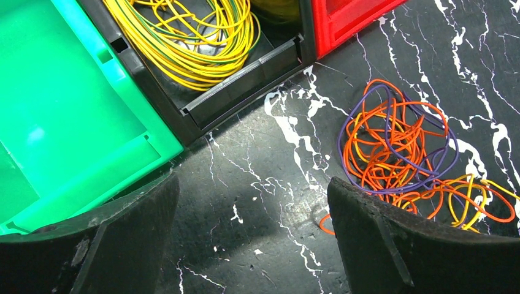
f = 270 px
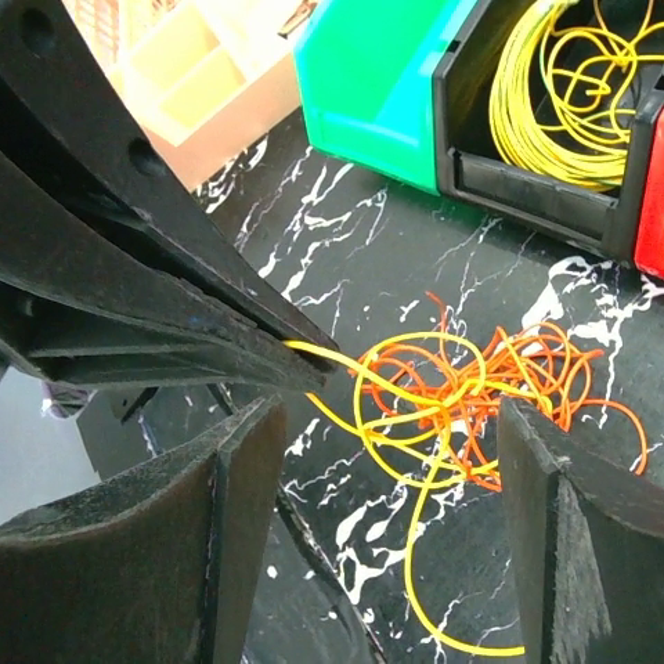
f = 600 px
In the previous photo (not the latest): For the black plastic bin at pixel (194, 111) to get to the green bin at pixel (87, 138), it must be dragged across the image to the left.
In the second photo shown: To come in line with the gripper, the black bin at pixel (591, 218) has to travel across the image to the left.
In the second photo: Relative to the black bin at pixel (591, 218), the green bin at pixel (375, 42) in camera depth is farther.
